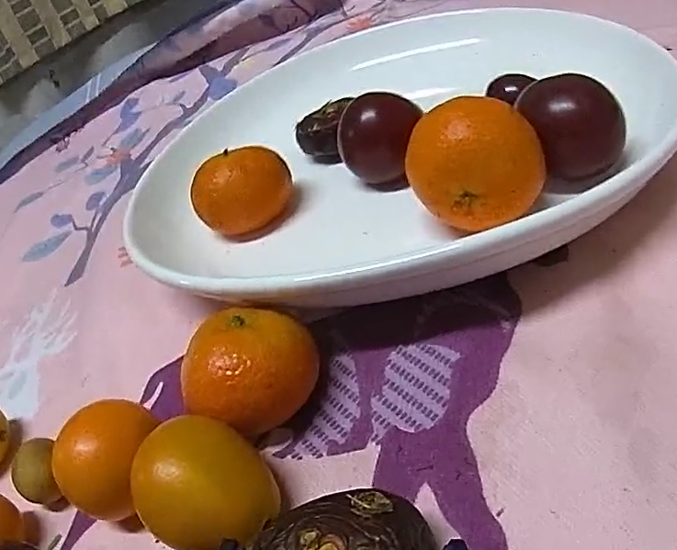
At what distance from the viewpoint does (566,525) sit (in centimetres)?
11.3

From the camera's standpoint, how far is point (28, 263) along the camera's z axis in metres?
0.372

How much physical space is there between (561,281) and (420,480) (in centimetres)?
7.9

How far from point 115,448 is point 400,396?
8.6 cm

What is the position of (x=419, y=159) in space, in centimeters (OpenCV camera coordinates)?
(2.6, -3.8, 18.1)

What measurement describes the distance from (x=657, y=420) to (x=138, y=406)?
149 mm

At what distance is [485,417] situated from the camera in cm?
14.3

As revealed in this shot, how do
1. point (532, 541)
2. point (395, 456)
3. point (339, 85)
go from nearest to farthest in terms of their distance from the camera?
1. point (532, 541)
2. point (395, 456)
3. point (339, 85)

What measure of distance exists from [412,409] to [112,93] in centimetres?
54.7

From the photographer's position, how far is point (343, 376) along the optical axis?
17.5 cm

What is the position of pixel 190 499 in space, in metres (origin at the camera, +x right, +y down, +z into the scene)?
(-0.037, 0.054, 0.127)

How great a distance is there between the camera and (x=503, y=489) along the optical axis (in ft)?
0.415

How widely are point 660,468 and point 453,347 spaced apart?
0.228 feet

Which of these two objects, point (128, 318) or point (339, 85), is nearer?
point (128, 318)

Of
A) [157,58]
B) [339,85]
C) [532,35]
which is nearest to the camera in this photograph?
[532,35]

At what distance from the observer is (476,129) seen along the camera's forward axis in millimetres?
169

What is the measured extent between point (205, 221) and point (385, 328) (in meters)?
0.103

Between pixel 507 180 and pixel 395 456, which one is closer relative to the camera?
pixel 395 456

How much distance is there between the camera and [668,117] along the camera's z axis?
0.176 meters

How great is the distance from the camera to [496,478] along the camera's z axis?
0.129m

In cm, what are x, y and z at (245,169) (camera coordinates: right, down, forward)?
(-3.8, -4.5, 23.3)

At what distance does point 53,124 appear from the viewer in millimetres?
594

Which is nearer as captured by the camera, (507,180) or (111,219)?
(507,180)
